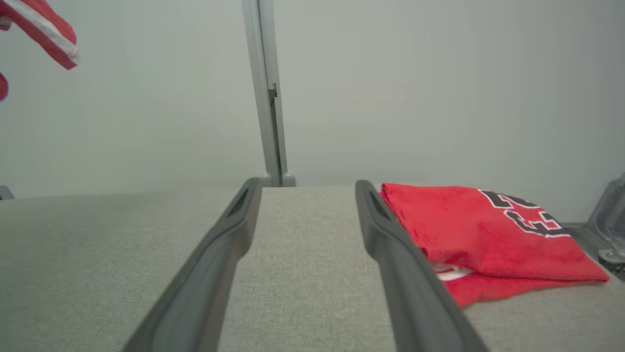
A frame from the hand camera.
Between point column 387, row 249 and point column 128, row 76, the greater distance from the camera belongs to point column 128, row 76.
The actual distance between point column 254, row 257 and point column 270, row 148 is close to 452 mm.
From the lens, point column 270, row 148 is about 684 mm away.
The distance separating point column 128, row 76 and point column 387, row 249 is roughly 774 mm.
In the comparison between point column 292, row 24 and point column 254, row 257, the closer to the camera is point column 254, row 257.
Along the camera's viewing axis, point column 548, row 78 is 553 mm out.
